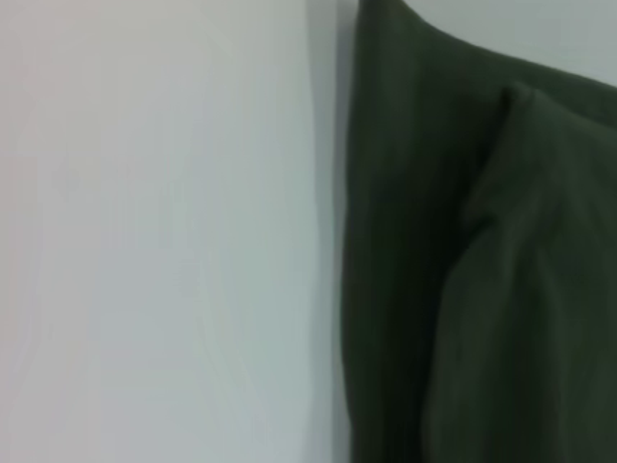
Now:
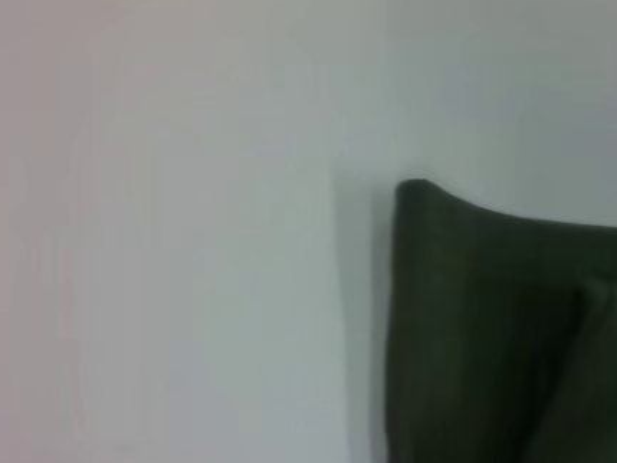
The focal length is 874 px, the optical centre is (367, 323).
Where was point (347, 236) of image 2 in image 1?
[319, 29]
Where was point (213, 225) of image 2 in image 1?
[208, 0]
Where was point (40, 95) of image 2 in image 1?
out of view
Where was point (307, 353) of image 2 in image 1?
[284, 117]
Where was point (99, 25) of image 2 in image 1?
out of view
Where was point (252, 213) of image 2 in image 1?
out of view
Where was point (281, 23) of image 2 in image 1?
out of view
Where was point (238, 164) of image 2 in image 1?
out of view
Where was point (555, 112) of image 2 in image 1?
out of view
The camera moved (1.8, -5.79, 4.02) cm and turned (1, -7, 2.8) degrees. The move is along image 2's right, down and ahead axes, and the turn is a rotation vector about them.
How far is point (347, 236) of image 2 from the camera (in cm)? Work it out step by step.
Match in image 1: (319, 29)
Lens distortion: small
Without the rotation = (319, 29) rotated by (-1, 7, -2.8) degrees = (412, 46)
Shift in y = 46 - 236 = -190 px
Pixels from centre = 46 - 323 = -277 px
Depth = (focal length * move down - pixels from centre * move ahead) / shift = (874 * (-5.79) - (-277) * 4.02) / (-190) = (-5060.46 - (-1113.54)) / (-190) = -3946.92 / (-190) = 20.8 cm
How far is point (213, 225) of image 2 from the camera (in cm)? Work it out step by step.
Match in image 1: (208, 0)
Lens distortion: small
Without the rotation = (208, 0) rotated by (-1, 7, -2.8) degrees = (302, 27)
Shift in y = 27 - 225 = -198 px
Pixels from centre = 27 - 323 = -296 px
Depth = (focal length * move down - pixels from centre * move ahead) / shift = (874 * (-5.79) - (-296) * 4.02) / (-198) = (-5060.46 - (-1189.92)) / (-198) = -3870.54 / (-198) = 19.5 cm
